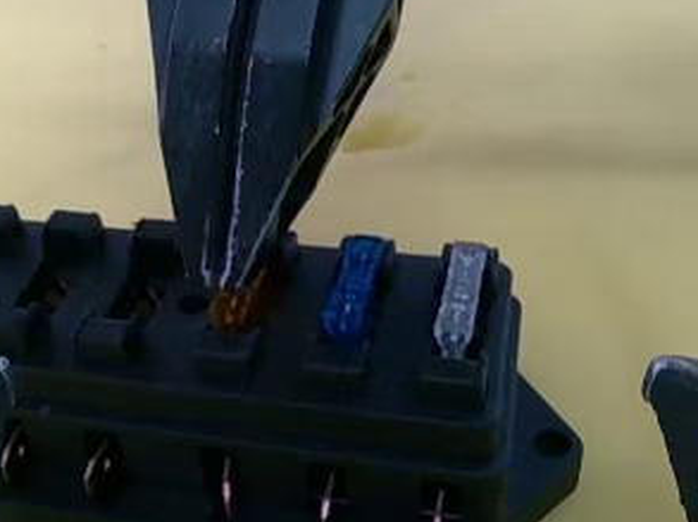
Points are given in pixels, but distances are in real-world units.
The vector from point 489,477 to point 620,306 has a length of 0.07 metres.
The vector from point 175,275 to point 237,427 has a length of 0.03 metres.
The vector from point 429,489 to point 198,470 has a length of 0.03 metres.
Between point 489,477 and point 620,306, the one more in the foreground is point 489,477.
Given point 198,470 and point 694,339, the farther one from the lens is point 694,339.
Point 175,275 is at a depth of 0.14 metres.
